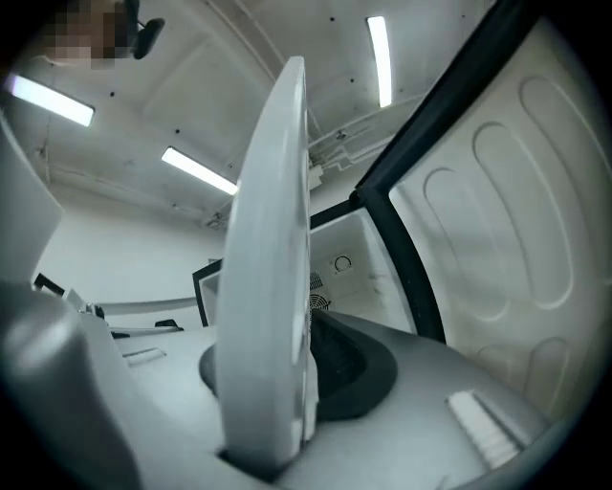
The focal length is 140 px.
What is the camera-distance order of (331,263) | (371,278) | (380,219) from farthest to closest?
(331,263) → (371,278) → (380,219)

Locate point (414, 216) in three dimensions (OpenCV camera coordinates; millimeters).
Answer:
(110, -25, 124)

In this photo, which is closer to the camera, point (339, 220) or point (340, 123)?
point (339, 220)

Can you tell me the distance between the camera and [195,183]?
2118 millimetres

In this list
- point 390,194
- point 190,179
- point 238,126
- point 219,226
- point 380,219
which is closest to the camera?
point 390,194

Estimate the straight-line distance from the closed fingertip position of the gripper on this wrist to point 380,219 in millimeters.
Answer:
142

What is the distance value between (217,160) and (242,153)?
43.7 cm

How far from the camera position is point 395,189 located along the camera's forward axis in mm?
135

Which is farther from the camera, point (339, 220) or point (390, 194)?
point (339, 220)

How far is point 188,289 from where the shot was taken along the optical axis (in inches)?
82.37

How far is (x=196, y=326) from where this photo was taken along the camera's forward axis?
6.366ft

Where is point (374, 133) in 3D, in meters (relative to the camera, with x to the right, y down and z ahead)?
(1.380, -2.138, 2.299)

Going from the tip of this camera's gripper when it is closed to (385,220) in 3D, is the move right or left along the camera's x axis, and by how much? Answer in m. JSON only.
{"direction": "right", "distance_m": 0.103}

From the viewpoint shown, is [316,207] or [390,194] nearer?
[390,194]

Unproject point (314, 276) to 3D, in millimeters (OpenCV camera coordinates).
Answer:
(29, 103, 425)

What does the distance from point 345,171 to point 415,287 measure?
3065mm

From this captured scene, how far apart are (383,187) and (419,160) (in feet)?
0.159

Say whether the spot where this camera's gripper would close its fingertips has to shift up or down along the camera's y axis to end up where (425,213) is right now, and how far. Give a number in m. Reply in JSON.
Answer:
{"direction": "up", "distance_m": 0.080}

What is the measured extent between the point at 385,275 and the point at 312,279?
25.0 centimetres

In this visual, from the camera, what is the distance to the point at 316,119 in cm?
206.3

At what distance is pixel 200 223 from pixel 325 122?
3247 mm

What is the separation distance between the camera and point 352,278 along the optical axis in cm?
39.1

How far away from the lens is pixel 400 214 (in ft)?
0.445

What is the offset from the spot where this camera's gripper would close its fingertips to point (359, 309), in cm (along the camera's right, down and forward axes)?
(16.0, 13.7, 26.2)

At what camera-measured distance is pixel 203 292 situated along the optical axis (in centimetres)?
27.8

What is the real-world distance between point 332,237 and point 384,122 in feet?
11.293

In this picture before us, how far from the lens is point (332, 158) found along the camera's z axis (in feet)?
7.626
